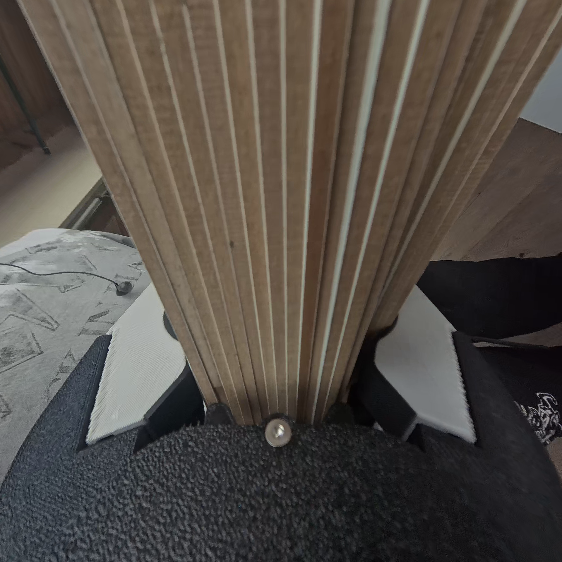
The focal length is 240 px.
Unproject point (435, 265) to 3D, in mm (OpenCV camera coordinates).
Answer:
(292, -29, 444)

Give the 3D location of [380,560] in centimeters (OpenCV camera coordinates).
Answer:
(1.5, 4.4, 3.7)

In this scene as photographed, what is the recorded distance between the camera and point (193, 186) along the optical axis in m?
0.044

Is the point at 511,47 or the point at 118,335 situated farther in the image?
the point at 118,335

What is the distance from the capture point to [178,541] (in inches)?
1.50

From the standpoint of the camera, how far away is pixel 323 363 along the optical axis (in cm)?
7.4

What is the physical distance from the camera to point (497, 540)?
39 mm

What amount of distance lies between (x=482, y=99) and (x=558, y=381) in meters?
0.569

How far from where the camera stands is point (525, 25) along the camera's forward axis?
0.118ft

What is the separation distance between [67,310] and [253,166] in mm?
228

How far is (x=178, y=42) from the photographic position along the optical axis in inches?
1.29

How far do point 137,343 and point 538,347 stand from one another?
2.219 ft

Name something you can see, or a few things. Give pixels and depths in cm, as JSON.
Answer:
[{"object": "black garment", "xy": [486, 298], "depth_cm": 42.0}]

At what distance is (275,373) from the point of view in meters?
0.075

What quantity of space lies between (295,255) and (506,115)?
47 mm

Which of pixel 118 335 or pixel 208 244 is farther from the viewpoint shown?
pixel 118 335

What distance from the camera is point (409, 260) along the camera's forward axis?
0.062 metres
